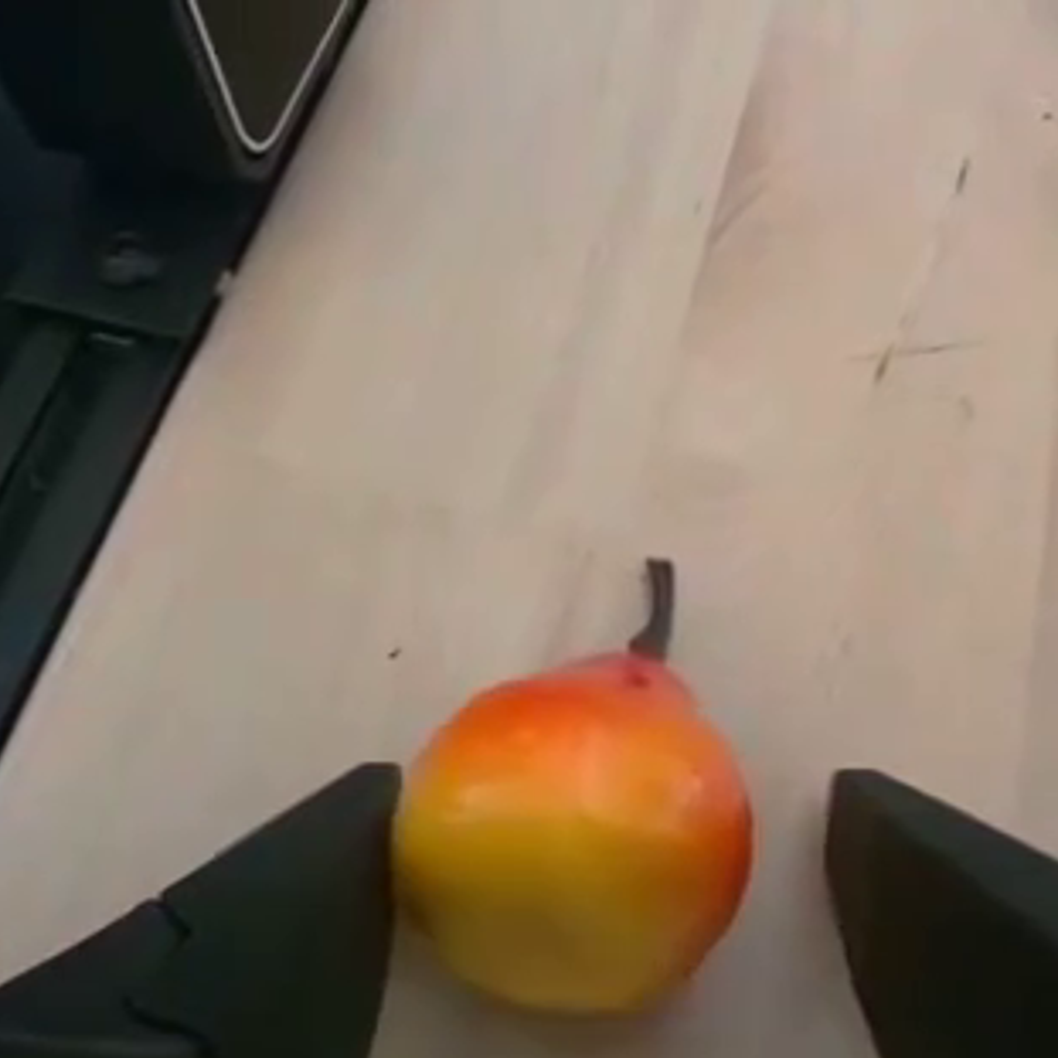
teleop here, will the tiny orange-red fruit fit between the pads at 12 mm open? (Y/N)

N.

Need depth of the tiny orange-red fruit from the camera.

About 86 mm.

